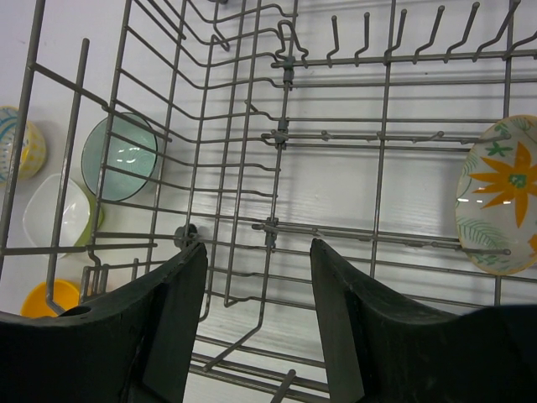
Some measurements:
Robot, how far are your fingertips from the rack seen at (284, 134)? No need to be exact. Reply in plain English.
The rack lies roughly 0.23 m from the fingertips.
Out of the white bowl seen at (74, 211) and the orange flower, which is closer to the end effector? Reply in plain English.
Among the white bowl seen at (74, 211) and the orange flower, the end effector's fingertips are closer to the orange flower.
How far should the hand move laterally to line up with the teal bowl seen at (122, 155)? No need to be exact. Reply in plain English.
Relative to the jaws, the side-to-side position of the teal bowl seen at (122, 155) is 0.19 m to the left.
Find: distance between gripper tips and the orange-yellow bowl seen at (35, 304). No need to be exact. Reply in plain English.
The Euclidean distance from the gripper fingertips to the orange-yellow bowl seen at (35, 304) is 0.42 m.
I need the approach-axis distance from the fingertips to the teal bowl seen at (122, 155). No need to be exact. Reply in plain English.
Along where the gripper points, the separation between its tips and the teal bowl seen at (122, 155) is 0.26 m.
